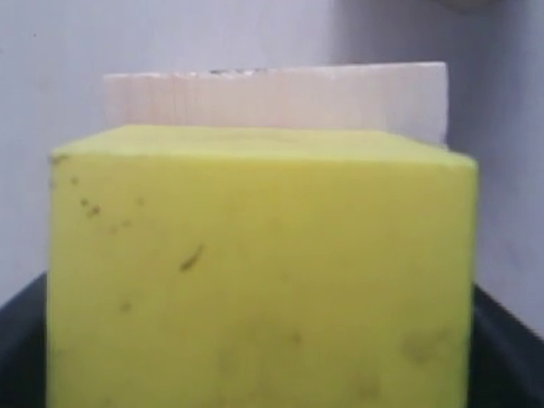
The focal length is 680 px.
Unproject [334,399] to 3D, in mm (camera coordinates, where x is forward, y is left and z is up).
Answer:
(89, -8, -24)

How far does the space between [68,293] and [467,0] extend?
0.17 metres

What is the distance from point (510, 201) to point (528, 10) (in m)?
0.07

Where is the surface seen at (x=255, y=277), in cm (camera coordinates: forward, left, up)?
(8.7, 0.2, -0.9)

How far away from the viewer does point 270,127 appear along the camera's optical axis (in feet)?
0.51

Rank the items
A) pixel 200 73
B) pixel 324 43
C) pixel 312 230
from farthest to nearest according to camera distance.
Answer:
pixel 324 43 → pixel 200 73 → pixel 312 230

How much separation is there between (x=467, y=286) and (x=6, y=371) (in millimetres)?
59

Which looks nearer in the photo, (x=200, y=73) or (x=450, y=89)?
(x=200, y=73)

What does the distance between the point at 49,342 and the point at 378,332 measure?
44 millimetres

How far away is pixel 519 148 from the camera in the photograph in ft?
0.77

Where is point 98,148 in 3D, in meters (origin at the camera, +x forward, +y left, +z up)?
(0.086, 0.022, 0.007)

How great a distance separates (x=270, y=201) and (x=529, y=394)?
3.7 cm

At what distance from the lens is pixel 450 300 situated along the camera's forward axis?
90 mm

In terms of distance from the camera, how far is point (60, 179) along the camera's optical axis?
3.36 inches

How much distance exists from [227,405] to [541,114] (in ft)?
0.60

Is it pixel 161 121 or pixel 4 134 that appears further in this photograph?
pixel 4 134

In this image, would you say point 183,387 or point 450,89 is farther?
point 450,89

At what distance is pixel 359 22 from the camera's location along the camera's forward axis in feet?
0.75

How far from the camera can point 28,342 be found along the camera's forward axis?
0.301 feet

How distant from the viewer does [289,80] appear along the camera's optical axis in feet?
0.51

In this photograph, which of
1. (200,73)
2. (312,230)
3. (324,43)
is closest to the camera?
(312,230)

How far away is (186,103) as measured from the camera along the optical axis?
15.6 centimetres

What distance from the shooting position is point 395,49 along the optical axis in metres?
0.23
